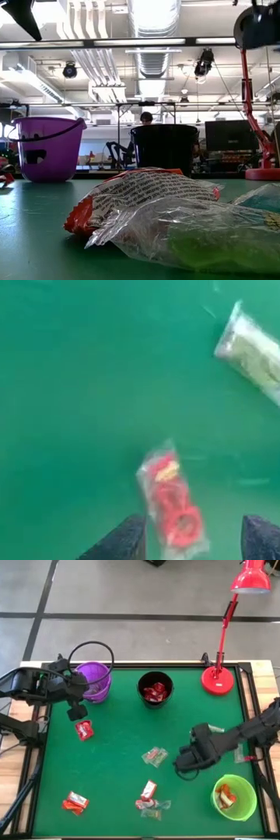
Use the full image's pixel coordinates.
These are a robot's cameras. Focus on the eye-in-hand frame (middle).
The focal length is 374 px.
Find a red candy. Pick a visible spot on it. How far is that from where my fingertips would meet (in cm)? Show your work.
Where the fingertips would meet: at (204, 535), depth ≈ 10.9 cm
Red candy: at (171, 506), depth ≈ 22.7 cm
Forward = object depth − fingertip depth = 22.7 − 10.9 = 11.8 cm
Right of the fingertips ≈ -0.9 cm
Down from the fingertips ≈ 0.3 cm
Total distance = √(forward² + right² + down²) = √(11.8² + (-0.9)² + 0.3²) = 11.8 cm
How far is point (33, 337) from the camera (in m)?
0.205
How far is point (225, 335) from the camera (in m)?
0.233
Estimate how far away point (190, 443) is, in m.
0.234
